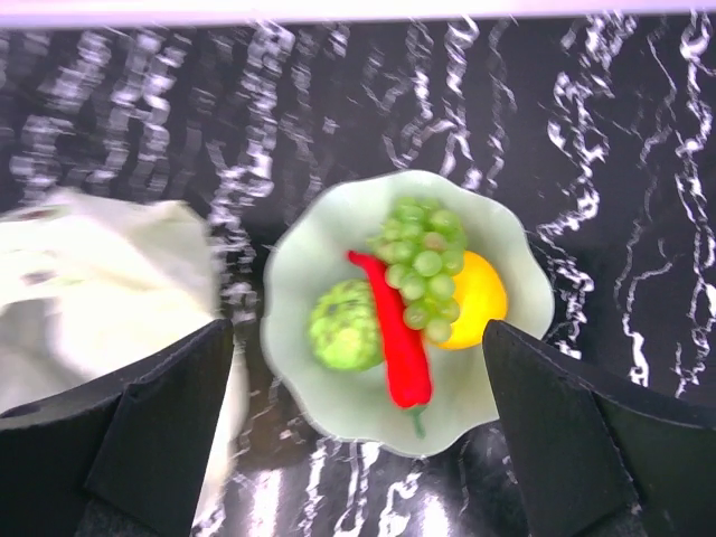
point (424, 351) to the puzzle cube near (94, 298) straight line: puzzle cube not found
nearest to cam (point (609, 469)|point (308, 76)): point (609, 469)
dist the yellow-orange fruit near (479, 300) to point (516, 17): 322 mm
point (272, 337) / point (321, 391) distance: 60 mm
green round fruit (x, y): (341, 326)
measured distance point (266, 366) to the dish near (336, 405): 99 mm
